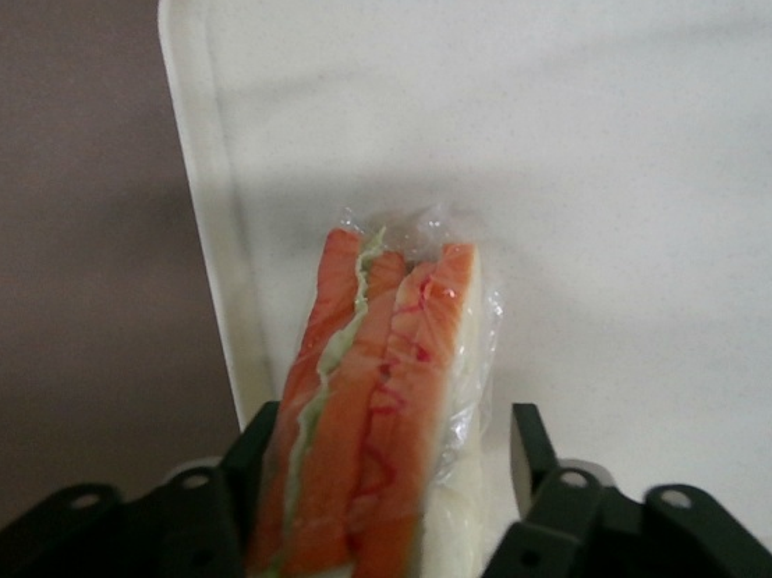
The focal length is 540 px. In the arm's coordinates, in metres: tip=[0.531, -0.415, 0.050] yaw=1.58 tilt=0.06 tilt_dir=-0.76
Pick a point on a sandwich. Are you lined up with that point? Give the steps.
Sandwich: pixel (378, 425)
Spot straight below the gripper: (404, 424)
Error right in the image ≈ -0.002 m
Error up in the image ≈ 0.017 m
Image right, in the arm's axes = (cos(yaw), sin(yaw)) = (cos(1.58), sin(1.58)) = (-0.009, 1.000)
Image up, in the arm's axes = (-sin(yaw), cos(yaw)) = (-1.000, -0.009)
Move = error right · image right + error up · image up = -0.002 · (-0.009, 1.000) + 0.017 · (-1.000, -0.009) = (-0.017, -0.002) m
Target = tip + move = (0.531, -0.415) + (-0.017, -0.002) = (0.514, -0.417) m
Distance to move = √((-0.017)² + (-0.002)²) = 0.017 m
Lined up (within 0.02 m)? 0.017 < 0.02, so yes
